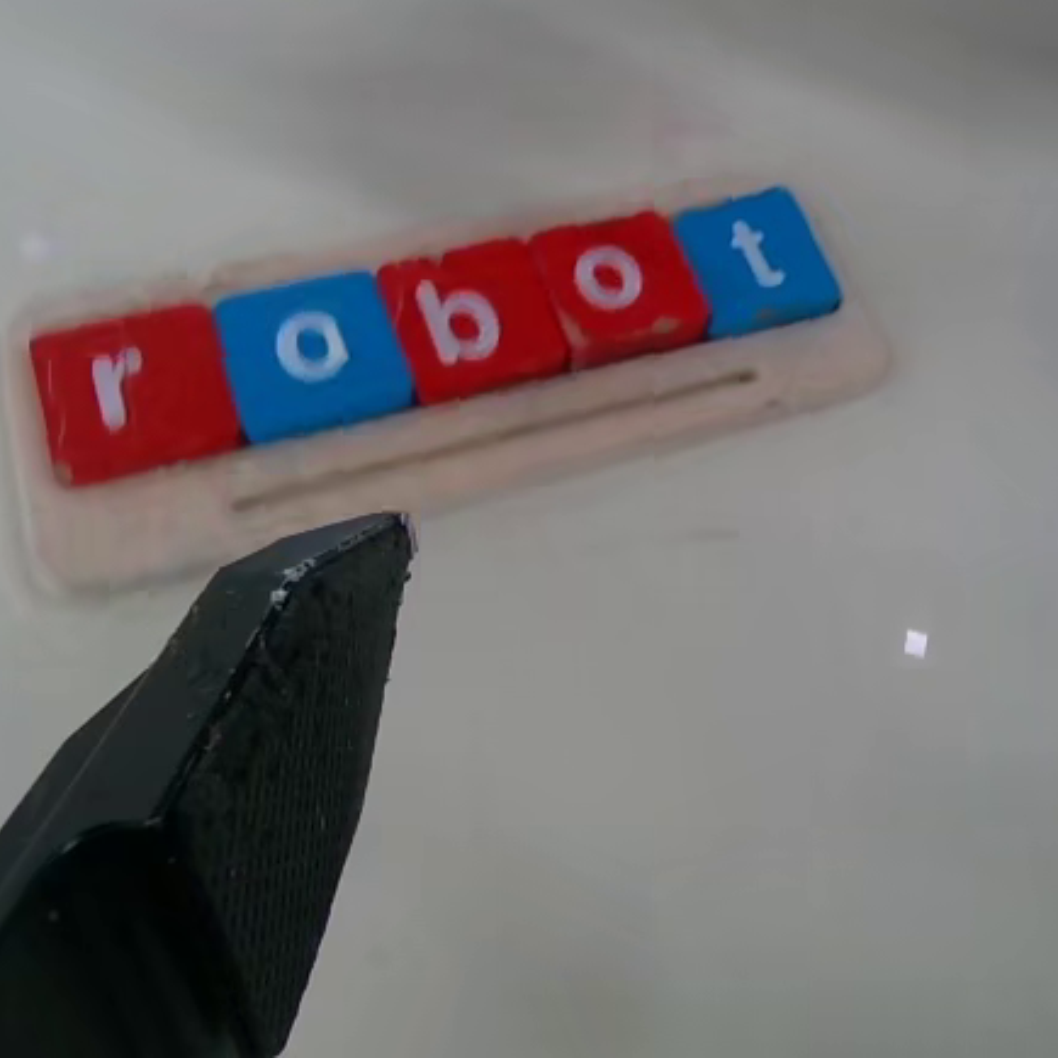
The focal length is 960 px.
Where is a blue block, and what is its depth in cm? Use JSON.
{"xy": [317, 363], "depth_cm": 17.2}
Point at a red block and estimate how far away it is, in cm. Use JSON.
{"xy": [132, 387], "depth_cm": 16.4}
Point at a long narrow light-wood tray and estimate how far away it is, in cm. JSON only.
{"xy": [424, 460], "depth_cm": 17.4}
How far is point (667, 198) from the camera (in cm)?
21.0
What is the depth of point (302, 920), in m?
0.072
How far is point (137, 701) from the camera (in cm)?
6.3
